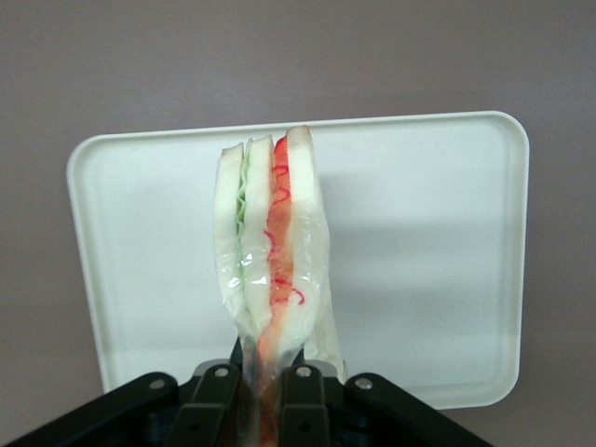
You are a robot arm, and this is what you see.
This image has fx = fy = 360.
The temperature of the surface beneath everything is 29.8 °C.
### The cream tray at <439, 241> closer than 450 millimetres to the lens?
yep

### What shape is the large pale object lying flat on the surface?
It is a rectangle with rounded corners.

### For this image, determine the depth of the sandwich at <270, 252>. Roughly is fine. Say it as you would aloud.
one hundred forty-five millimetres

### What is the true 3D distance from the cream tray at <439, 241> to point <81, 252>? Roughly is fine. Say it as you would aloud.
three hundred eleven millimetres

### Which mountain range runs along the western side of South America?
The Andes run along the western side of South America.

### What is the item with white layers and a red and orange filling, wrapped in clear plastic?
A sandwich

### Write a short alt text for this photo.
A black gripper holds a wrapped sandwich over a whitish tray on a grey-brown surface.

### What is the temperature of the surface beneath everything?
29.8 °C

